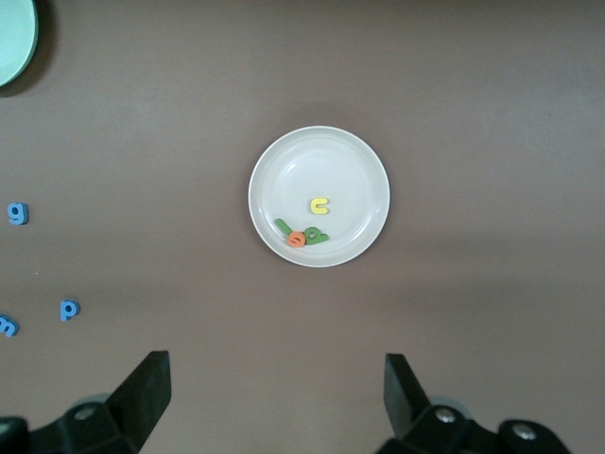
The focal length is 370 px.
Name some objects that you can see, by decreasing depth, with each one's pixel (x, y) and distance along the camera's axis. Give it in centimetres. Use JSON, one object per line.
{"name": "blue letter", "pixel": [8, 326], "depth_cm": 58.3}
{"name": "blue letter", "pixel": [69, 309], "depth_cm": 58.0}
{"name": "blue letter", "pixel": [18, 213], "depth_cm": 55.1}
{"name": "orange letter", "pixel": [296, 239], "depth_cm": 53.5}
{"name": "yellow letter", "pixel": [316, 203], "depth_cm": 53.3}
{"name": "white plate", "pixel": [328, 179], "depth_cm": 52.9}

